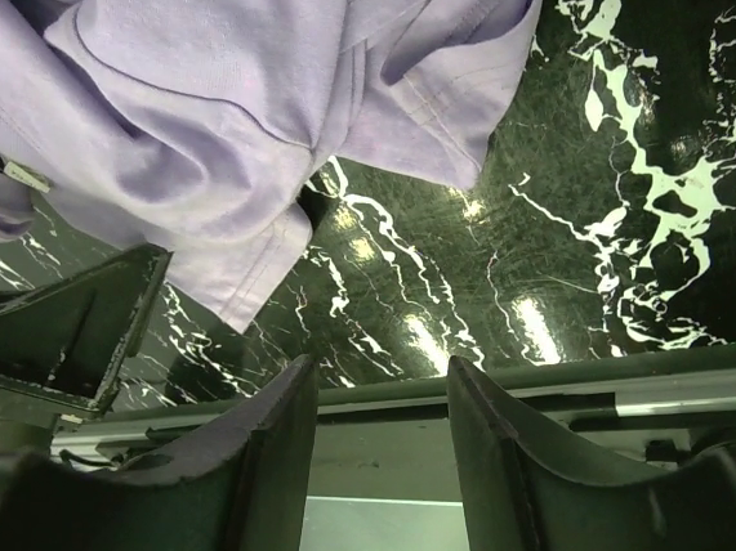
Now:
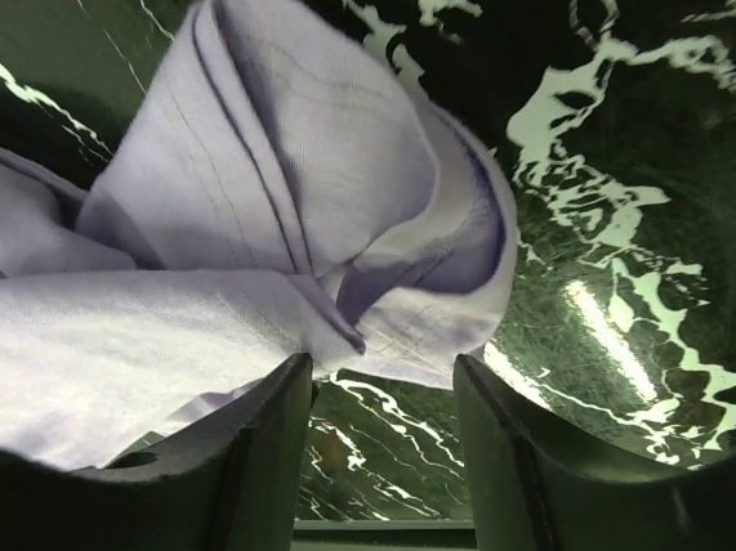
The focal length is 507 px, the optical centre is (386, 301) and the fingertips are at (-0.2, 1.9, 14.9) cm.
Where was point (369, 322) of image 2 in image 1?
[410, 78]
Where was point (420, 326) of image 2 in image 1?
[448, 95]
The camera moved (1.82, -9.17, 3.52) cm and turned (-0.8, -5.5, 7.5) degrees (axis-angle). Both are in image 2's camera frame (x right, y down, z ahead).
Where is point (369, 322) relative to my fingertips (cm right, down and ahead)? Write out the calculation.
Match in image 1: (410, 78)
Lens distortion: small
Corrected for the turn = (410, 78) rotated by (0.8, 5.5, -7.5) degrees = (429, 64)
Parallax in y = 64 − 322 = -258 px
Pixels from centre = 64 − 301 = -237 px
Depth = (focal length × move down − pixels from centre × move ahead) / parallax = (507 × (-9.17) − (-237) × 3.52) / (-258) = (-4649.19 − (-834.24)) / (-258) = -3814.95 / (-258) = 14.8 cm
Right of the camera = (x − centre x) × depth / focal length = (369 − 386) × 14.8 / 507 = -0.5 cm
Down from the camera = (y − centre y) × depth / focal length = (322 − 301) × 14.8 / 507 = 0.6 cm
From the fingertips = (right, down, depth) − fingertips = (-0.5, 0.6, 14.8) − (-0.2, 1.9, 14.9) = (-0.3, -1.3, -0.1) cm
Between the fingers? maybe
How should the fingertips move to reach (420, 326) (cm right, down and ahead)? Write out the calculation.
Match in image 1: (448, 95)
Lens distortion: small
Corrected for the turn = (448, 95) rotated by (0.8, 5.5, -7.5) degrees = (470, 74)
Parallax in y = 74 − 326 = -252 px
Pixels from centre = 74 − 301 = -227 px
Depth = (focal length × move down − pixels from centre × move ahead) / parallax = (507 × (-9.17) − (-227) × 3.52) / (-252) = (-4649.19 − (-799.04)) / (-252) = -3850.15 / (-252) = 15.3 cm
Right of the camera = (x − centre x) × depth / focal length = (420 − 386) × 15.3 / 507 = 1.0 cm
Down from the camera = (y − centre y) × depth / focal length = (326 − 301) × 15.3 / 507 = 0.8 cm
From the fingertips = (right, down, depth) − fingertips = (1.0, 0.8, 15.3) − (-0.2, 1.9, 14.9) = (1.2, -1.1, 0.4) cm
Between the fingers? maybe
